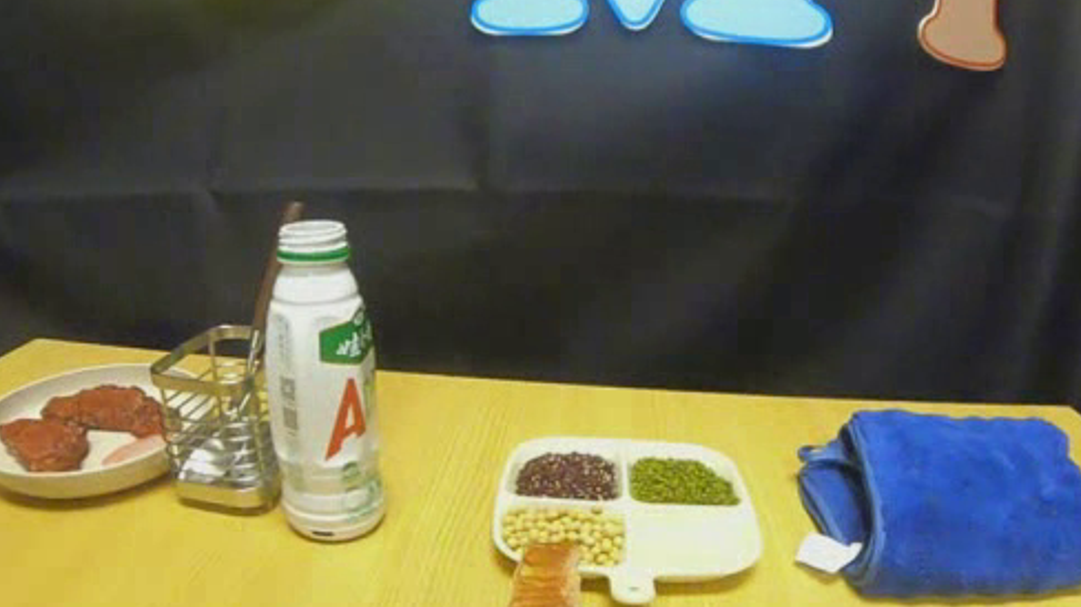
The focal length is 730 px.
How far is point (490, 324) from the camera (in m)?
0.767
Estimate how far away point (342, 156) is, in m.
0.711
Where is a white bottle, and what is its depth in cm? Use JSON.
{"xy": [322, 344], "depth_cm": 34.6}
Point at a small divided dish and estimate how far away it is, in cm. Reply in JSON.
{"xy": [687, 539], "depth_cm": 39.6}
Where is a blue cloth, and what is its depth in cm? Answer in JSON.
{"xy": [962, 506], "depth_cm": 35.4}
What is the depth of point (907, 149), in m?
0.690
